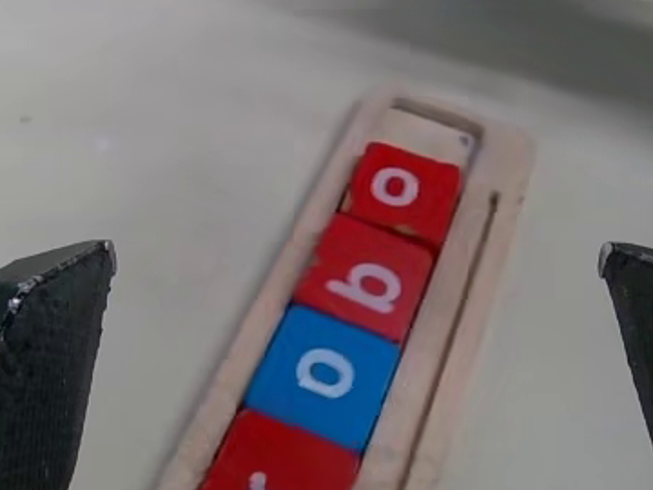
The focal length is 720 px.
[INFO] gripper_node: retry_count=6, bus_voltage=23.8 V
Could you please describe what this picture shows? A light wooden tray holding a row of red and blue tiles with white letters lies on a pale surface, with dark gripper fingers at the left and right edges.
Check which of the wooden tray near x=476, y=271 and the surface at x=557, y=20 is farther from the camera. The surface at x=557, y=20
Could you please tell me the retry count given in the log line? 6 retries
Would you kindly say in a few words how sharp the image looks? Slightly blurry and soft
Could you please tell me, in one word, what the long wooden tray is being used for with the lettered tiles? Holding
